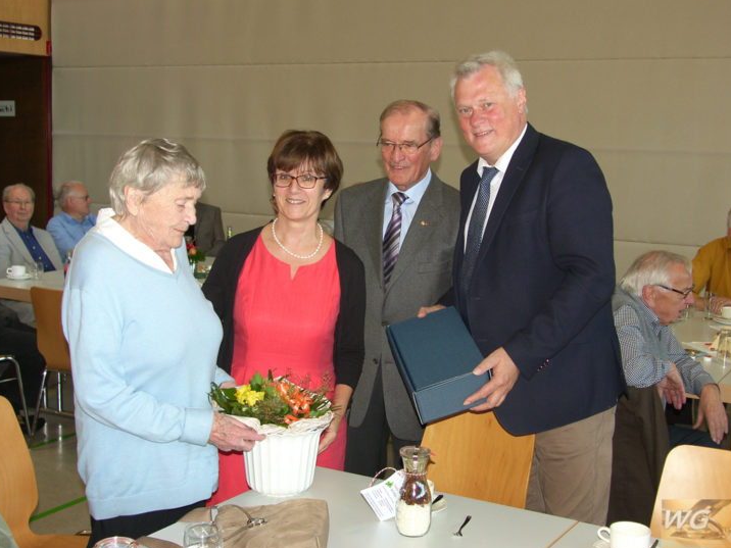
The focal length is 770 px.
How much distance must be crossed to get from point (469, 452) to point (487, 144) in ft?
3.41

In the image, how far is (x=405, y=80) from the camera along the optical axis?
7784 mm

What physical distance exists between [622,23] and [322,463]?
5431 millimetres

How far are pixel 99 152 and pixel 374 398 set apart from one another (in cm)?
781

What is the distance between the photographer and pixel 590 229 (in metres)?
2.31

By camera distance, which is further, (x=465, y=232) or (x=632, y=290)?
(x=632, y=290)

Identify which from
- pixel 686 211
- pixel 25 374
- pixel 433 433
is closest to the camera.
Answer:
pixel 433 433

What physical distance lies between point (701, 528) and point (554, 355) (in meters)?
0.63

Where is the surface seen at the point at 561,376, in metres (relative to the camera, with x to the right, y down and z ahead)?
(0.61, 0.32, 2.42)

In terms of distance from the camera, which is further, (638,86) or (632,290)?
(638,86)

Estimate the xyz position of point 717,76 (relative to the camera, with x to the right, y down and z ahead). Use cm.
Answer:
(293, -165, 645)

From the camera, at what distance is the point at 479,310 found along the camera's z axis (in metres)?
2.47

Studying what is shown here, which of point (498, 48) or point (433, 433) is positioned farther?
point (498, 48)

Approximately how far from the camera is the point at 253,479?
6.95 feet

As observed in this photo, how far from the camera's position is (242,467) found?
263 centimetres

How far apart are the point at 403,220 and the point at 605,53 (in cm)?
449

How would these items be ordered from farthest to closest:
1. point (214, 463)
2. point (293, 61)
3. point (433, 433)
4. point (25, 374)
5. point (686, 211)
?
point (293, 61)
point (686, 211)
point (25, 374)
point (433, 433)
point (214, 463)

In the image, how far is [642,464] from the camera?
3.09 metres

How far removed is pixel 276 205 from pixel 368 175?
5279 mm

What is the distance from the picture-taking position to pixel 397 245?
123 inches

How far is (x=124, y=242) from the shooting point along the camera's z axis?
203 centimetres

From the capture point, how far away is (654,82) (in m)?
6.64

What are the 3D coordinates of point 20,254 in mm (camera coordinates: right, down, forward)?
(-2871, -162, 6450)
